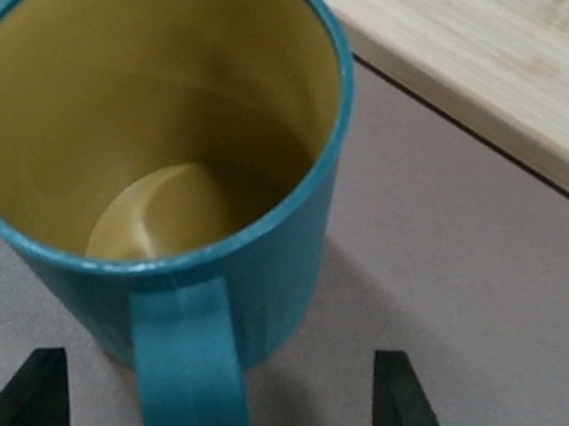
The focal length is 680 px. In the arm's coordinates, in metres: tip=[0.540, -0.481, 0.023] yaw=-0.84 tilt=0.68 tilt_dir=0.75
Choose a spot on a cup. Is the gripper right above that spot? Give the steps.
Cup: at (148, 103)
Spot straight below the gripper: (219, 401)
Gap right in the image ~ -0.022 m
Gap up in the image ~ 0.083 m
Image right, in the arm's axes = (cos(yaw), sin(yaw)) = (cos(-0.84), sin(-0.84)) = (0.667, -0.745)
Image up, in the arm's axes = (-sin(yaw), cos(yaw)) = (0.745, 0.667)
Move = gap right * image right + gap up * image up = -0.022 * (0.667, -0.745) + 0.083 * (0.745, 0.667) = (0.047, 0.072) m
Target = tip + move = (0.540, -0.481) + (0.047, 0.072) = (0.587, -0.409) m
Length of the move = sqrt(0.047**2 + 0.072**2) = 0.086 m
Lined up (within 0.02 m)? 0.086 >= 0.02, so no
